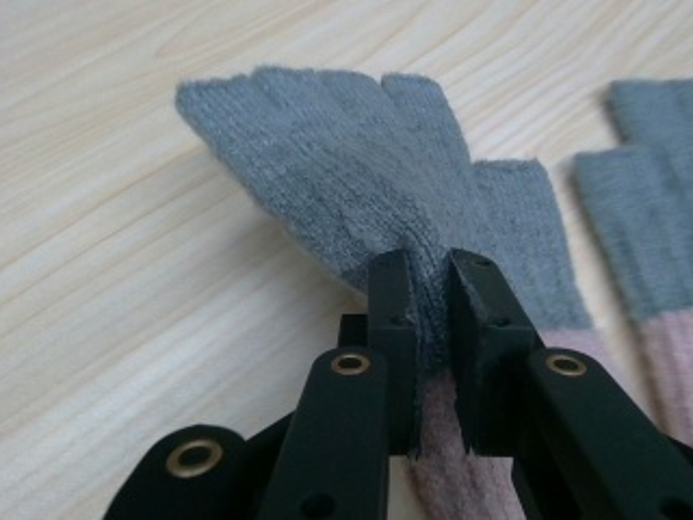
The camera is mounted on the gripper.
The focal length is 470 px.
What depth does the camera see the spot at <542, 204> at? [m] Approx. 0.164 m
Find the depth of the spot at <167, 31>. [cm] Approx. 20.3 cm
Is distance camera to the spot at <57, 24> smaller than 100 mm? No
